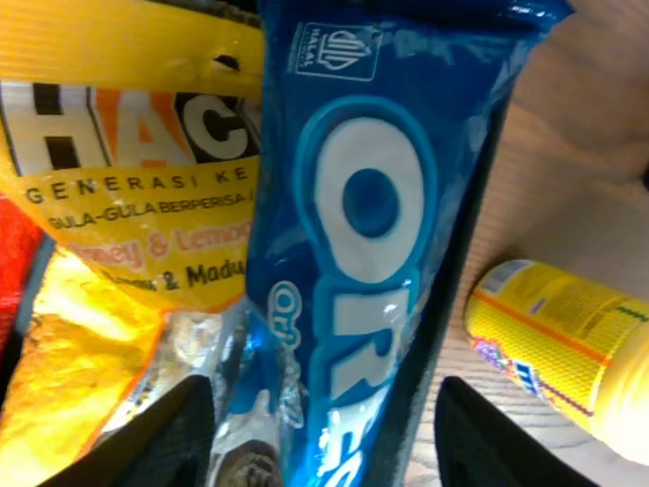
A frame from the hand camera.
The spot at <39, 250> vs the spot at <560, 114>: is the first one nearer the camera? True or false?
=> True.
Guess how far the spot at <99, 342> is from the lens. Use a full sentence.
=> Seen from the camera, the spot at <99, 342> lies at a depth of 11.4 cm.
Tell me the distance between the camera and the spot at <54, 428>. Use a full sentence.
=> Looking through the camera, the spot at <54, 428> is about 10.5 cm away.
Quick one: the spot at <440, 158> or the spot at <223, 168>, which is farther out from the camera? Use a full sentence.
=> Comparing the spot at <440, 158> and the spot at <223, 168>, the more distant object is the spot at <223, 168>.
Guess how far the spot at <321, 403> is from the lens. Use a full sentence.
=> In camera coordinates, the spot at <321, 403> has a depth of 8.7 cm.
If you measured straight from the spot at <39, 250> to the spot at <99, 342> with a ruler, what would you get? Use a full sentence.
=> Going straight from the spot at <39, 250> to the spot at <99, 342> covers 3.1 cm.
